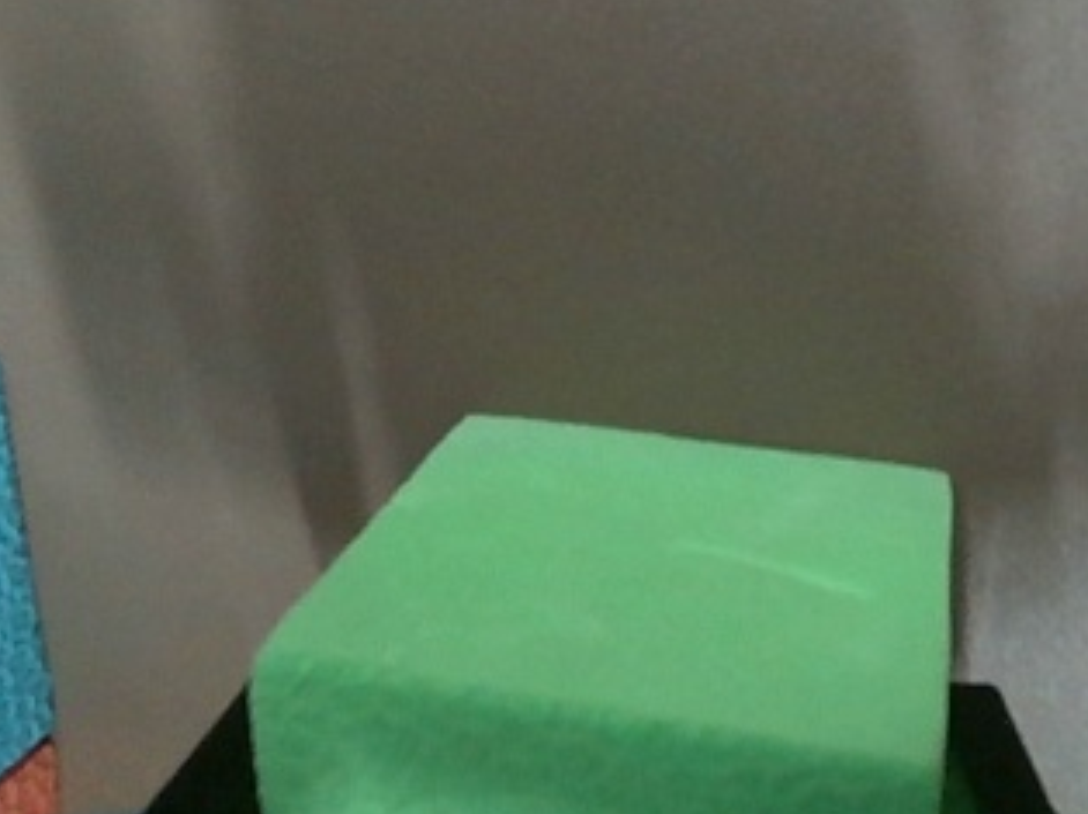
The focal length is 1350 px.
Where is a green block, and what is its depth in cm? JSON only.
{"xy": [604, 718], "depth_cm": 11.3}
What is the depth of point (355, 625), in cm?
12.3
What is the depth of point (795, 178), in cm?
15.3
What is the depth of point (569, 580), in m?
0.132
